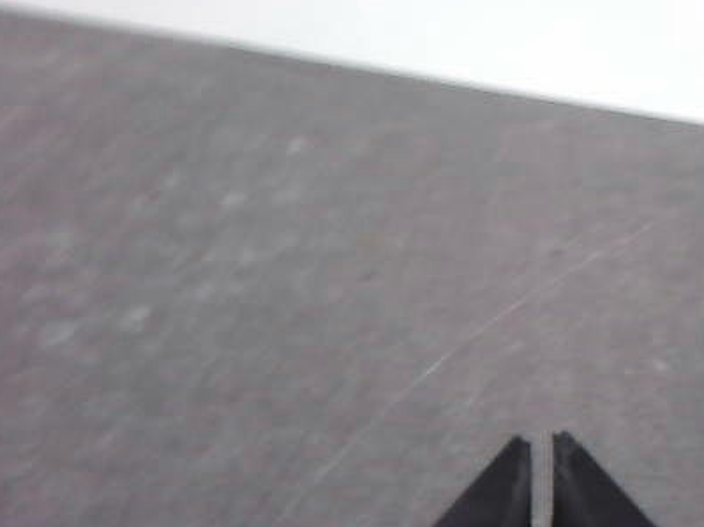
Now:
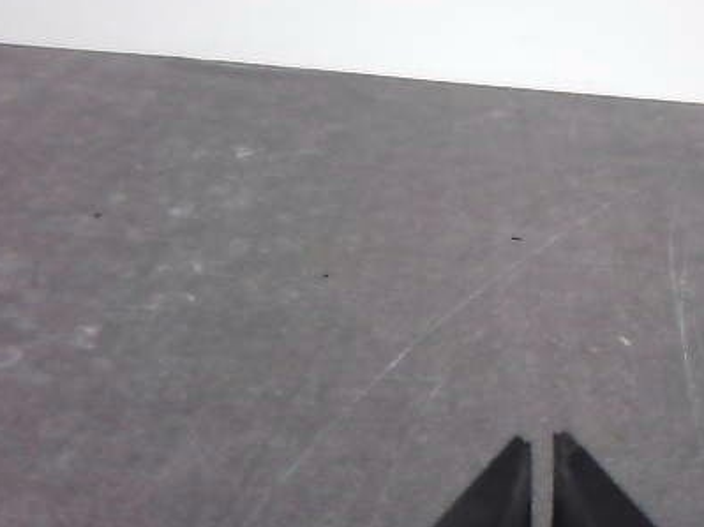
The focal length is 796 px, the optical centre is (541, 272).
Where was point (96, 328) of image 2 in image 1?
[145, 312]
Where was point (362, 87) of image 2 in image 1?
[412, 89]
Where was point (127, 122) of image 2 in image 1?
[184, 108]
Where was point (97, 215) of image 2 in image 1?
[151, 199]
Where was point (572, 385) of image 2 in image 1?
[605, 406]
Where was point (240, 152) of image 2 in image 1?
[294, 145]
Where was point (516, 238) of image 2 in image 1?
[557, 253]
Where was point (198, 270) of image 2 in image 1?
[247, 261]
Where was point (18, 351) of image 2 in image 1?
[69, 329]
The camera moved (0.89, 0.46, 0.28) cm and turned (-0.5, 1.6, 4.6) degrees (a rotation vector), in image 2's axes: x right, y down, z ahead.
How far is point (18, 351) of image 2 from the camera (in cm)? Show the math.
In image 1: (69, 329)
Lens distortion: small
Corrected for the turn = (69, 329) rotated by (0.5, -1.6, -4.6) degrees = (45, 362)
Shift in x = 45 - 18 = 27 px
Pixels from centre = 45 - 541 = -496 px
Depth = (focal length * move right - pixels from centre * move ahead) / shift = (796 * 0.89 - (-496) * 0.28) / 27 = (708.44 - (-138.88)) / 27 = 847.32 / 27 = 31.4 cm
